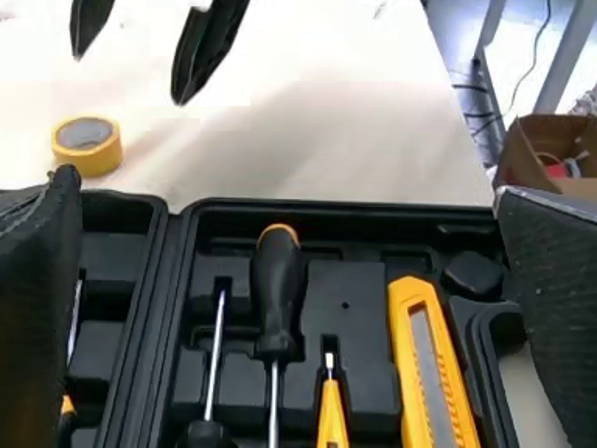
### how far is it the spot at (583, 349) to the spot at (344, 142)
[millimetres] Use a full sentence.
The spot at (583, 349) and the spot at (344, 142) are 345 mm apart.

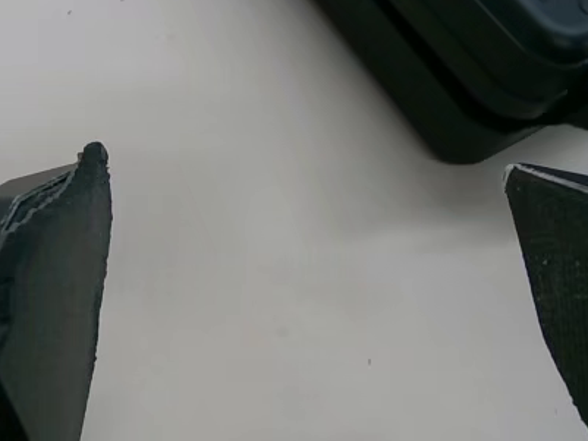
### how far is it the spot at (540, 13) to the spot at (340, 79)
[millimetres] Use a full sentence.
The spot at (540, 13) and the spot at (340, 79) are 85 mm apart.

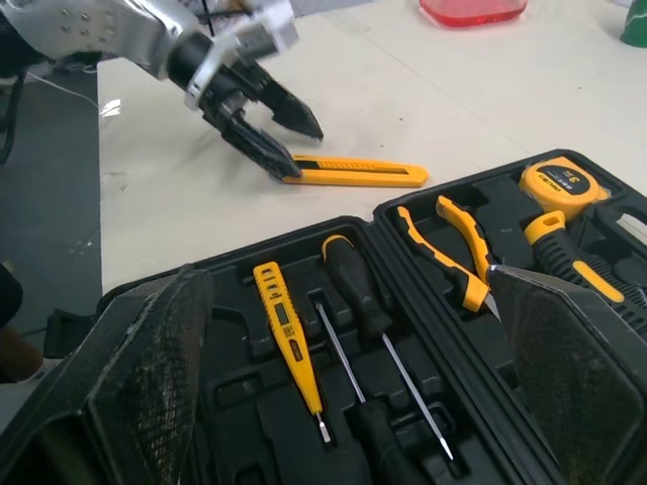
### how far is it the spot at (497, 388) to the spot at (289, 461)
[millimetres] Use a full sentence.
The spot at (497, 388) and the spot at (289, 461) are 110 mm apart.

